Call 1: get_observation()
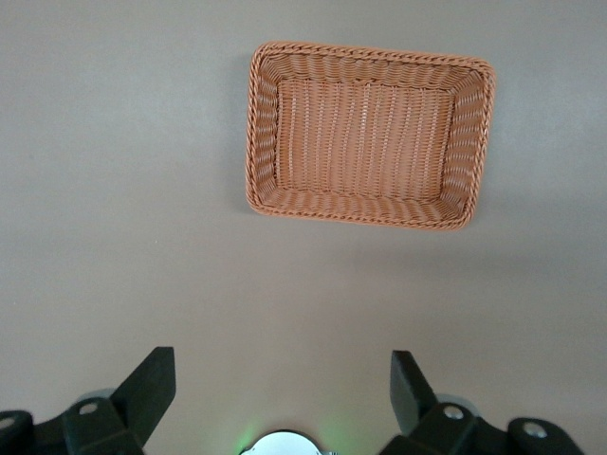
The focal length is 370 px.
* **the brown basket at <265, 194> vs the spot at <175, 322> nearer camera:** brown basket at <265, 194>
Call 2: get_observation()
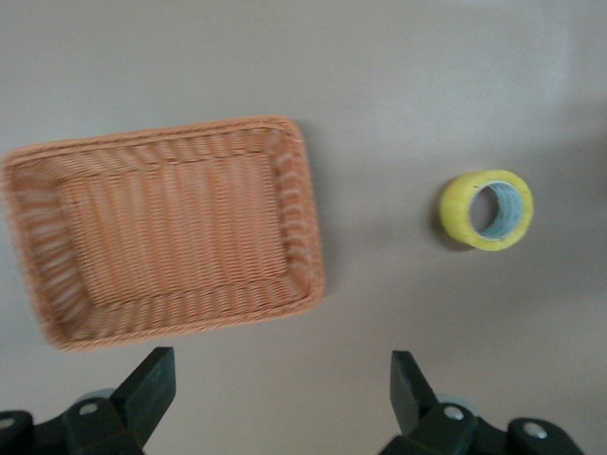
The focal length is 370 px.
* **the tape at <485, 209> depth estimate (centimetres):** 54.2
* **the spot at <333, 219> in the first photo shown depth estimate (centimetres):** 56.0
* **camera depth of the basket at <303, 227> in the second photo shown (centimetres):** 45.2
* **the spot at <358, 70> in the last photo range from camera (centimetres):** 49.1
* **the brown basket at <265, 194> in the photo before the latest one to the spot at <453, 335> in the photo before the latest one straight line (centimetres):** 41.8
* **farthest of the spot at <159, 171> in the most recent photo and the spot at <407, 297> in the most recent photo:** spot at <407, 297> in the most recent photo
